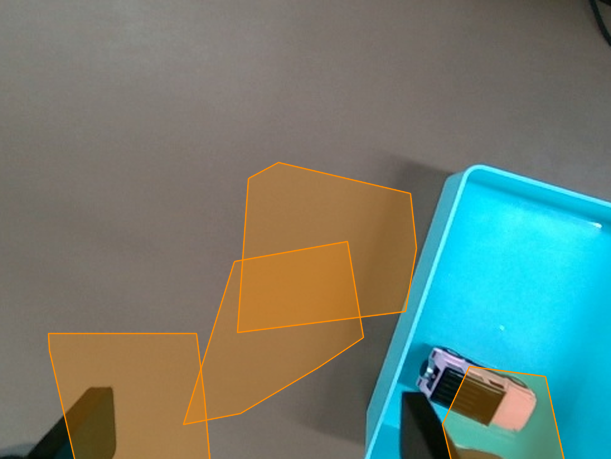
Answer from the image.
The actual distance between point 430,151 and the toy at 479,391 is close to 260 mm.
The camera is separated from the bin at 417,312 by 463 mm.
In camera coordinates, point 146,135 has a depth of 545 mm.
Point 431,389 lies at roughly 528 mm from the camera.
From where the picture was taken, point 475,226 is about 540 mm away.
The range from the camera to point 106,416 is 143 mm.
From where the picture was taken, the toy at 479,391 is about 519 mm away.
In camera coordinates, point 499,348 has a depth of 559 mm.
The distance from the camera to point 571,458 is 539 mm.
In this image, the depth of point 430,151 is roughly 532 mm.
